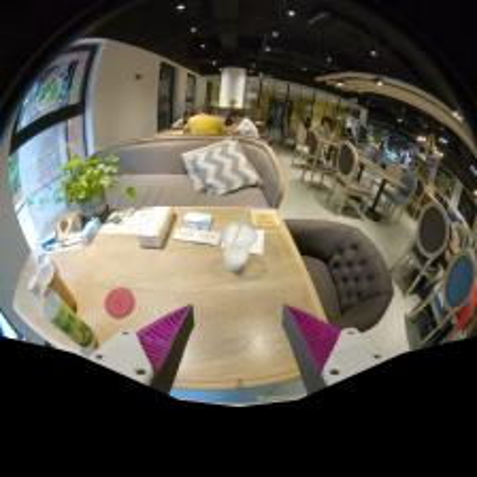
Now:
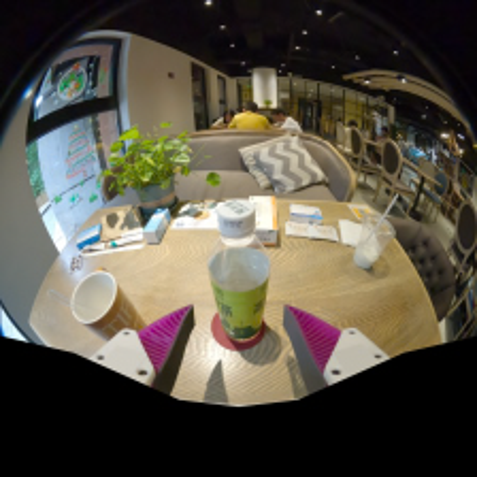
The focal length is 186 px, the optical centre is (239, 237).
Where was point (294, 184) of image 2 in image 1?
[226, 187]
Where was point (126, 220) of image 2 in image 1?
[72, 225]
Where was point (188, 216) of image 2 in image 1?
[112, 222]
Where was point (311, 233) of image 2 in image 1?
[195, 237]
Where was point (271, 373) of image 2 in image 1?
hidden
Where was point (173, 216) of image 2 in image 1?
[103, 222]
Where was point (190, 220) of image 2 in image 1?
[112, 226]
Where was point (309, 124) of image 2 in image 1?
[278, 124]
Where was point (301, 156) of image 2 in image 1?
[236, 160]
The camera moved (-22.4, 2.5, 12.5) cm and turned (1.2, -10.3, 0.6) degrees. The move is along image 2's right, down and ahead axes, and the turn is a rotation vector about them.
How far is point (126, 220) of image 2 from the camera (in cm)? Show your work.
Match in image 1: (72, 225)
Lens distortion: too large to triangulate
Depth ≈ 51.0 cm
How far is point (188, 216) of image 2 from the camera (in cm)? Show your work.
Match in image 1: (112, 222)
Lens distortion: too large to triangulate
Depth ≈ 55.0 cm
